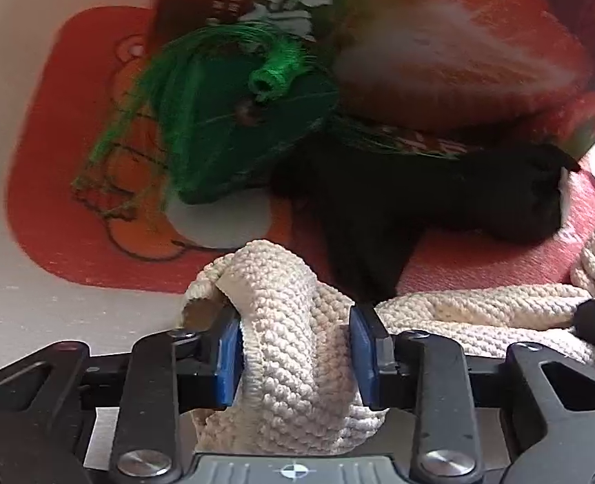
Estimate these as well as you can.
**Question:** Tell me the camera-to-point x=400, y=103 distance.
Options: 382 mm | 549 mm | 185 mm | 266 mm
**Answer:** 266 mm

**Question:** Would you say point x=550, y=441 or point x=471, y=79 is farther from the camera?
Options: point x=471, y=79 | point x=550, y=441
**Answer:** point x=471, y=79

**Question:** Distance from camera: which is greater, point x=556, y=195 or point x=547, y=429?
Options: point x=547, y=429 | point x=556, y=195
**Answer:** point x=556, y=195

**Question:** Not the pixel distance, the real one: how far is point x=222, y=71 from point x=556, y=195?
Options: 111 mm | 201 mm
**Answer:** 201 mm

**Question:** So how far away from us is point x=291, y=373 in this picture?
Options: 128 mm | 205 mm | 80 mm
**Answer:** 128 mm

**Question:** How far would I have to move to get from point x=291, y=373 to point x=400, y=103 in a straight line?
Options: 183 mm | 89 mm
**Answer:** 183 mm

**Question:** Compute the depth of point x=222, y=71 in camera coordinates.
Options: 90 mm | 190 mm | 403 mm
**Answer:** 190 mm

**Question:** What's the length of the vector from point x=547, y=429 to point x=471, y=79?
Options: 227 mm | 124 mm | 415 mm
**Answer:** 227 mm

